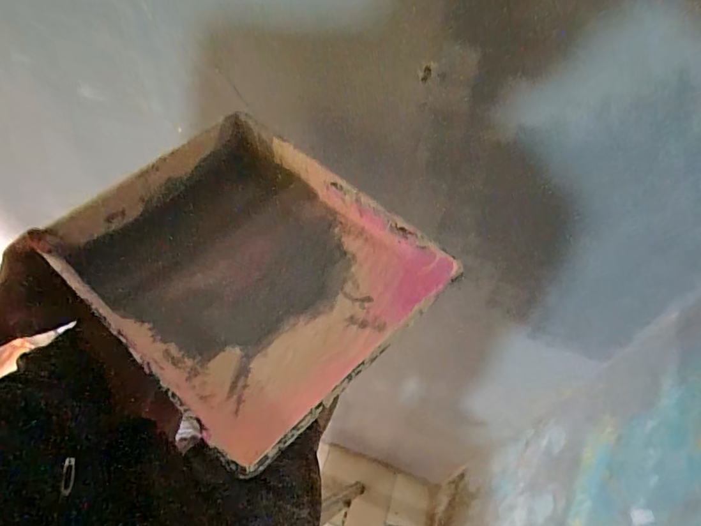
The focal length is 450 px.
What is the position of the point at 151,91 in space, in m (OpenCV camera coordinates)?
(-0.347, -0.300, 0.778)

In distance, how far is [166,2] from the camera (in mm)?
580

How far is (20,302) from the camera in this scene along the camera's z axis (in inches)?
18.31

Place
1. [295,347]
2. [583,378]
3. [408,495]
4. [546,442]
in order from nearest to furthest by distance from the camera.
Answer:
[295,347], [583,378], [546,442], [408,495]

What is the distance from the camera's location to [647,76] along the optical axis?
46.0 centimetres

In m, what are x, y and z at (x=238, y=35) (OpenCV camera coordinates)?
(-0.141, -0.286, 0.559)

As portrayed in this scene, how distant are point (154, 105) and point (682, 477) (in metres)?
1.001

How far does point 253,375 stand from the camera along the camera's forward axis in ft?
1.332

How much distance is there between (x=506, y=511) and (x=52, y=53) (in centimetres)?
141.6

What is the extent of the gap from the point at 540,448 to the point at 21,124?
56.55 inches

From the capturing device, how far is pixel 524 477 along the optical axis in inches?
44.86

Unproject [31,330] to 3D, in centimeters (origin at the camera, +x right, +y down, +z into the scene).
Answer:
(-34.1, 7.3, 47.7)

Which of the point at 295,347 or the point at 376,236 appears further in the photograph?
the point at 376,236

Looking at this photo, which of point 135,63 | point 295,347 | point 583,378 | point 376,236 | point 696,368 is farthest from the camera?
point 583,378

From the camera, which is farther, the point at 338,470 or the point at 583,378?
the point at 338,470

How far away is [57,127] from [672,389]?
4.138 feet

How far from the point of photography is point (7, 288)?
456mm

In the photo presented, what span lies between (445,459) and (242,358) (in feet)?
5.302

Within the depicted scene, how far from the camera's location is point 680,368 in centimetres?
65.9

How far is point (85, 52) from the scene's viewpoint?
0.747 m

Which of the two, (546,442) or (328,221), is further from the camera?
(546,442)

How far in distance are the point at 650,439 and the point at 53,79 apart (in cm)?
118.0

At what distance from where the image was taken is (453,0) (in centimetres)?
41.9
